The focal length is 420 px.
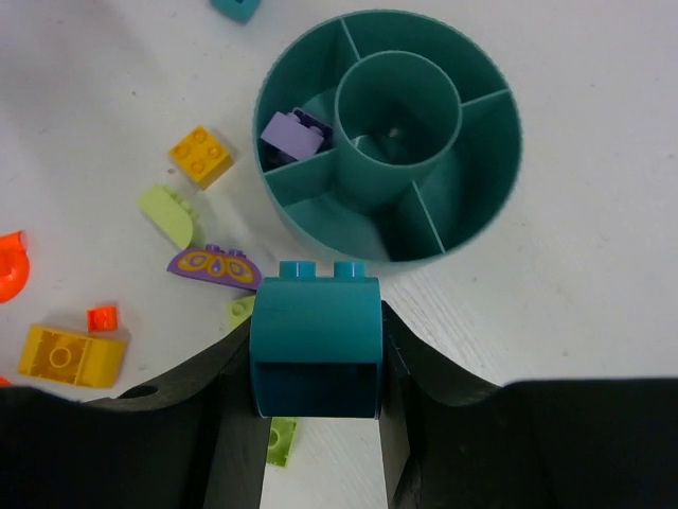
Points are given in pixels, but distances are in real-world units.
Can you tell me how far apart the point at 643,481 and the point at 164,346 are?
30.5 cm

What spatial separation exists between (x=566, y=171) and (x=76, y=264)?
38.0 centimetres

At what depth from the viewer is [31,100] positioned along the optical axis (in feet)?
1.036

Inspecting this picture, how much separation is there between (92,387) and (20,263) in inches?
4.19

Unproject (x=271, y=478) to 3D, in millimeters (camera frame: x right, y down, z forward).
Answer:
(-48, 151, 284)

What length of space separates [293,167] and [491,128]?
0.124 meters

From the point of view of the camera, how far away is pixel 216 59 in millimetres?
330

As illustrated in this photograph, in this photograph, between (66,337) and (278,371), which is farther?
(66,337)

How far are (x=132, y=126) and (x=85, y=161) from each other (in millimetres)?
44

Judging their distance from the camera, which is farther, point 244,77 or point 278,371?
point 244,77

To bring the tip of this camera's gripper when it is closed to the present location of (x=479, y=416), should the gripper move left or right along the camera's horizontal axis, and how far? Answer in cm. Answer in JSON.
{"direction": "right", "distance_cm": 1.9}

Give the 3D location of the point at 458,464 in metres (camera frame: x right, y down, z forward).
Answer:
(0.014, 0.025, 0.051)

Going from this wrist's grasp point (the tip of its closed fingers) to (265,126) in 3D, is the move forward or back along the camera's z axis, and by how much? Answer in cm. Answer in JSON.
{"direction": "forward", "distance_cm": 9.5}

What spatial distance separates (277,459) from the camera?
0.267 m

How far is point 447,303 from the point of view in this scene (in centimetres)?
31.1

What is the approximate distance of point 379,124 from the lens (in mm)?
273

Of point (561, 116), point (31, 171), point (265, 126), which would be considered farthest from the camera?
point (561, 116)

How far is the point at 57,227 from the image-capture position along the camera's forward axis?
11.89 inches

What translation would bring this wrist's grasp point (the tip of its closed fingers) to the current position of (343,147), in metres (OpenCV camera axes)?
(0.006, -0.074, 0.061)

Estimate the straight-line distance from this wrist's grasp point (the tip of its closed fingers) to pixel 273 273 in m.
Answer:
0.164

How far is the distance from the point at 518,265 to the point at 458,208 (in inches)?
2.74

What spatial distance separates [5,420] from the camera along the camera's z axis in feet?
0.107

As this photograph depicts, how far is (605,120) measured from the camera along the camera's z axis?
0.343 metres

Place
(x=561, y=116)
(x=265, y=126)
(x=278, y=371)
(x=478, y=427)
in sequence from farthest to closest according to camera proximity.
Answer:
1. (x=561, y=116)
2. (x=265, y=126)
3. (x=278, y=371)
4. (x=478, y=427)

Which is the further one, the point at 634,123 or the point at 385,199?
the point at 634,123

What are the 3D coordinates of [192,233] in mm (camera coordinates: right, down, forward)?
(-98, -16, 276)

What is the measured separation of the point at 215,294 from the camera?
11.87 inches
